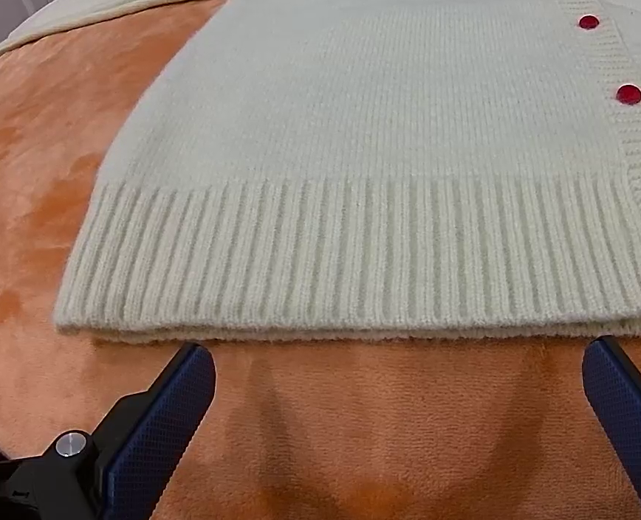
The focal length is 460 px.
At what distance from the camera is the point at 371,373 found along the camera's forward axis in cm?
12.9

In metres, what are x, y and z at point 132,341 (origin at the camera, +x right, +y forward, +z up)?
(-0.065, 0.146, -0.028)

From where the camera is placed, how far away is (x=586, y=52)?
18.3 cm

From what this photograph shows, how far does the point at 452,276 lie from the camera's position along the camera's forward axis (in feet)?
0.43

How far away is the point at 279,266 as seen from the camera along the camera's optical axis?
0.477 ft

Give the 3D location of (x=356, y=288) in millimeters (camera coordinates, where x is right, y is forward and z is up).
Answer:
(10, 135, -9)

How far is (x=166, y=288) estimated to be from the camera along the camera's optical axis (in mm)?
144

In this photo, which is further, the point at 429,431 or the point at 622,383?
the point at 429,431

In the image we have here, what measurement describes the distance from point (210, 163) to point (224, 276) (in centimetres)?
5.6

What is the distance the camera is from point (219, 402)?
0.436ft

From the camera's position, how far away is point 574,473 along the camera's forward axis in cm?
9.8

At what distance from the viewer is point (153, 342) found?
0.15m

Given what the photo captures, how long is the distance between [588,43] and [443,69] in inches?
3.29

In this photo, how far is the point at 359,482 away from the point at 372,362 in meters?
0.04

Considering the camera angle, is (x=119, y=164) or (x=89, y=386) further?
(x=119, y=164)

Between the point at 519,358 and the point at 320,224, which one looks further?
the point at 320,224

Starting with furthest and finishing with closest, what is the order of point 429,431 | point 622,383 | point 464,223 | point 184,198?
point 184,198
point 464,223
point 429,431
point 622,383

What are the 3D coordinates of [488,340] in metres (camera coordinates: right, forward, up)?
(0.048, 0.126, -0.024)

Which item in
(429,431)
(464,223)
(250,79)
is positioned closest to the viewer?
(429,431)

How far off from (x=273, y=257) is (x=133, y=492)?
8.9cm

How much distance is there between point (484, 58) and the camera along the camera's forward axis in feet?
0.64

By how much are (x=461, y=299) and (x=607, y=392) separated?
0.05 m

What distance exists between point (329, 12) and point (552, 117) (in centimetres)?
16.1
